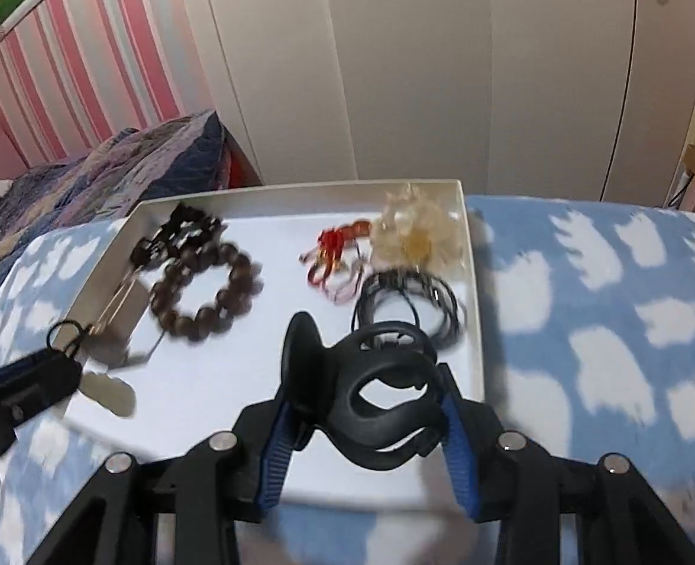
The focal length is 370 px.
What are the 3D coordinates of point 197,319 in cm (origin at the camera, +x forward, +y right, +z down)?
(24.7, -10.9, 2.7)

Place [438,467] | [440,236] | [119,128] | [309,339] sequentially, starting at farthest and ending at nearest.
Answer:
[119,128] > [440,236] > [438,467] > [309,339]

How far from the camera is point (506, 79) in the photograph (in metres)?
0.775

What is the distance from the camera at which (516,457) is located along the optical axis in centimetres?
6.9

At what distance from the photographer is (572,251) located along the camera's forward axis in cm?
24.8

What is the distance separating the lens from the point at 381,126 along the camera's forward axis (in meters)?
0.949

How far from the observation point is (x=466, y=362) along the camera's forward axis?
21.0cm

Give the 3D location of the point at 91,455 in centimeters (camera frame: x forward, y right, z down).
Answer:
(20.0, -19.4, 13.0)

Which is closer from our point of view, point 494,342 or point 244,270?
point 494,342

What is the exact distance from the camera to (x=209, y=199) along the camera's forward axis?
0.327 metres

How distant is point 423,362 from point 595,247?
24.0cm

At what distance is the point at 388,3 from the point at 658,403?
3.010 feet

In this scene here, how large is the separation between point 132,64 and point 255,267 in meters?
1.831

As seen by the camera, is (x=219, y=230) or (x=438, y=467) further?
(x=219, y=230)

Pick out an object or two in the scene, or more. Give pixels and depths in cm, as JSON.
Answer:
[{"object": "quilt", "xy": [86, 184], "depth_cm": 106.6}]

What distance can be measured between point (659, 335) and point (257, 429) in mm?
263

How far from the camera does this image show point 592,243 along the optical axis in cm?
25.0

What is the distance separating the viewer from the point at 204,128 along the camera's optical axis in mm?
1034
